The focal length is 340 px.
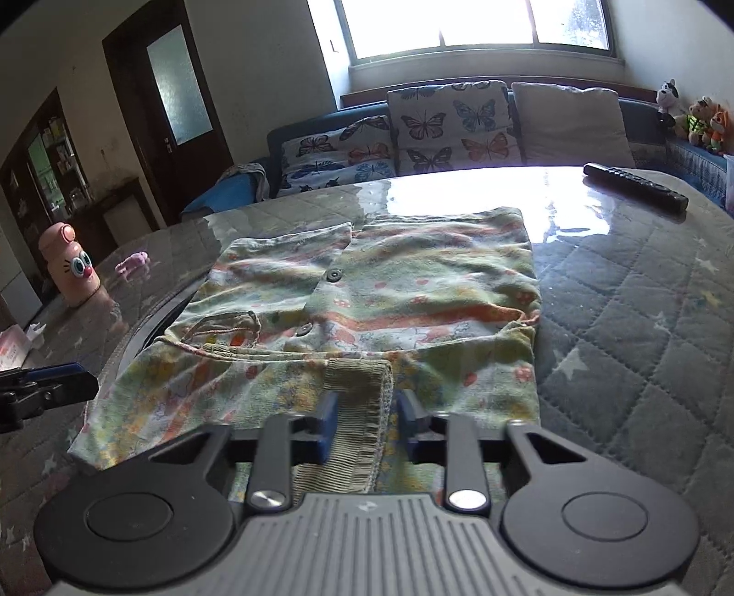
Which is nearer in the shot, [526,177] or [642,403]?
[642,403]

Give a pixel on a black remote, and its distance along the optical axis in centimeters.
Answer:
[635, 185], 31.2 centimeters

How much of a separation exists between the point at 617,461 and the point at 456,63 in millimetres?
2480

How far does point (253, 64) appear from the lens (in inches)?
59.33

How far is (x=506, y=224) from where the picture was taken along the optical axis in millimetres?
283

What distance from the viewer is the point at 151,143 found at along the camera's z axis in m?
2.05

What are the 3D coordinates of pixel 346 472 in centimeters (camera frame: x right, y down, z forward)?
(-0.9, 6.4, 13.0)

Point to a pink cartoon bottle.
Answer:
(69, 263)

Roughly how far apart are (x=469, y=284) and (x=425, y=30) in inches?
100.65

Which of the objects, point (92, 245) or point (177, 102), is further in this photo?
point (92, 245)

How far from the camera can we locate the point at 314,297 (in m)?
0.27

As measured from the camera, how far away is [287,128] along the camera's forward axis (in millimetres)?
1651

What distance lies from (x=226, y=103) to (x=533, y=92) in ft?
5.71

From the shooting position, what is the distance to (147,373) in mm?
220

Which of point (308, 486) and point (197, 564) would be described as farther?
point (308, 486)

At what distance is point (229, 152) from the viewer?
1.89 m

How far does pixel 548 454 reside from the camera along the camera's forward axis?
7.2 centimetres

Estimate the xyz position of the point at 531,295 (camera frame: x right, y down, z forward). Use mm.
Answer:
(106, -15, 202)

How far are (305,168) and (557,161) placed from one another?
1218mm
